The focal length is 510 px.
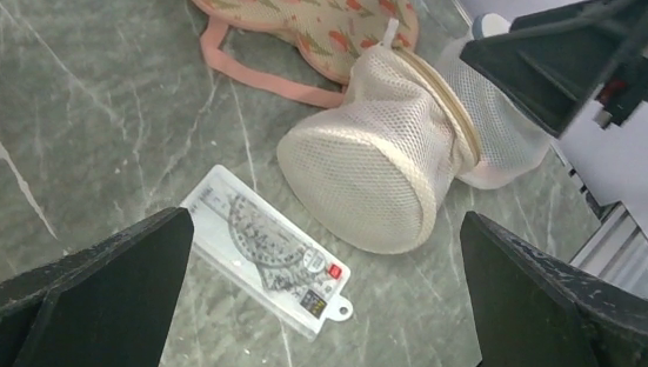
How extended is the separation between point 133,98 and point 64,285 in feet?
1.422

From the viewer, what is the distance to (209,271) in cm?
46.8

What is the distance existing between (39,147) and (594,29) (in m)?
0.430

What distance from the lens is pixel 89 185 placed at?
1.472 feet

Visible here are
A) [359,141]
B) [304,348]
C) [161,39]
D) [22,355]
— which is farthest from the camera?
[161,39]

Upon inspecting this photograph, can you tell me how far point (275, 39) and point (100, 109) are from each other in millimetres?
206

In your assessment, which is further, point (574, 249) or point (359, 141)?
point (574, 249)

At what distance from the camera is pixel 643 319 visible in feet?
0.236

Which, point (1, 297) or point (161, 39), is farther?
point (161, 39)

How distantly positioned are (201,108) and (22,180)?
0.169 m

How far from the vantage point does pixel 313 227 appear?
525 millimetres

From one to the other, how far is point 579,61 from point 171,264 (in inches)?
9.37

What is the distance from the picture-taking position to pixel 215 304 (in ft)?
1.519

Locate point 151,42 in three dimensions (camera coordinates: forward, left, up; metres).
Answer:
(0.512, 0.174, 0.142)

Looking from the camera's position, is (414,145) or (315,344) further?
(315,344)

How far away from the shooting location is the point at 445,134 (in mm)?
464

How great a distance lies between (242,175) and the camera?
0.510 metres

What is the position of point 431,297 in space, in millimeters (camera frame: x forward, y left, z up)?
(557, -118, -124)

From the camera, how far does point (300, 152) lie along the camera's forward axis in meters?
0.441

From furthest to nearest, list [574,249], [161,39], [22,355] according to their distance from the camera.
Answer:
[574,249] → [161,39] → [22,355]

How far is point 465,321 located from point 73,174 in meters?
0.424

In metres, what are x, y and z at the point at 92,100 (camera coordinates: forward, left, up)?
(0.471, 0.212, 0.077)

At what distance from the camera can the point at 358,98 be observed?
503mm
